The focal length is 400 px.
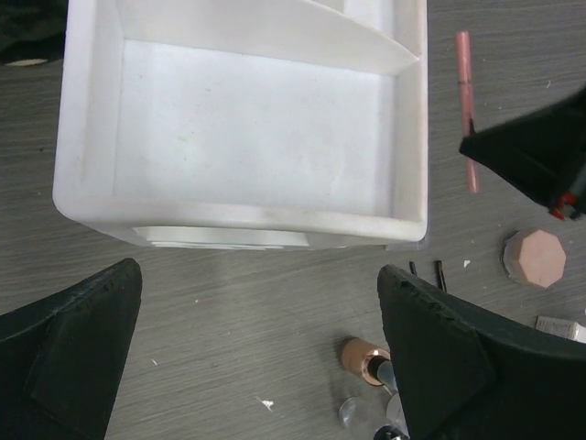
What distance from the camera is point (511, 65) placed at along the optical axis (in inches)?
21.07

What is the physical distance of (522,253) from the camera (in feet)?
1.553

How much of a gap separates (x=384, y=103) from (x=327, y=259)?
230 mm

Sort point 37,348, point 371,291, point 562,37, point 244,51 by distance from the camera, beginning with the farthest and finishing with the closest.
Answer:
point 562,37
point 371,291
point 244,51
point 37,348

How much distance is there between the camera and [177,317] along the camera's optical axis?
0.383m

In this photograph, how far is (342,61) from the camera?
219mm

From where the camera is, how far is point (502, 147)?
0.982 ft

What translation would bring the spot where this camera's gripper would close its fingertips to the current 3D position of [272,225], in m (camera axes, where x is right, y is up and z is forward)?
(0.005, 0.016, 0.011)

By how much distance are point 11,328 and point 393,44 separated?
207 millimetres

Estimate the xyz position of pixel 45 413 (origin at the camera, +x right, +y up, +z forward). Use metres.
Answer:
(-0.052, -0.041, 0.079)

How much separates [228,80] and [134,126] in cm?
5.4

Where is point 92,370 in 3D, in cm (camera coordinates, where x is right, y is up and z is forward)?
(-5.4, -4.1, 10.2)

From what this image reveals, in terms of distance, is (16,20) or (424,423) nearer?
(424,423)

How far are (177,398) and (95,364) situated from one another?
309mm

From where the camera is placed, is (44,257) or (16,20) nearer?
(16,20)

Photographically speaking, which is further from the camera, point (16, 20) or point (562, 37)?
point (562, 37)

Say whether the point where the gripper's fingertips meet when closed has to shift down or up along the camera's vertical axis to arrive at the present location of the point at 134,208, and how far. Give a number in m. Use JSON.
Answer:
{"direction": "up", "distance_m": 0.023}

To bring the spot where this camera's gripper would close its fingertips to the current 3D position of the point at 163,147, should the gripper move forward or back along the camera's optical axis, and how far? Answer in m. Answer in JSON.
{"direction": "forward", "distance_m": 0.044}

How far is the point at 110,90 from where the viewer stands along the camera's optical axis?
0.169 meters

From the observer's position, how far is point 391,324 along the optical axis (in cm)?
13.4

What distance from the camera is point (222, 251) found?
40.0cm

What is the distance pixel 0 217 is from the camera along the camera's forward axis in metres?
0.344

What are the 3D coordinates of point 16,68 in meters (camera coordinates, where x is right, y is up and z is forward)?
(-0.266, 0.146, 0.358)

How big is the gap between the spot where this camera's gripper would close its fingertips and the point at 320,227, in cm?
3.4

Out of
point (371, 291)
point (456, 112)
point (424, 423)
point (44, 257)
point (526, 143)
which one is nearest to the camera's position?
point (424, 423)

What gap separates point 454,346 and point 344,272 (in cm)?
34.9

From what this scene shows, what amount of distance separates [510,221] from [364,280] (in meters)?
0.211
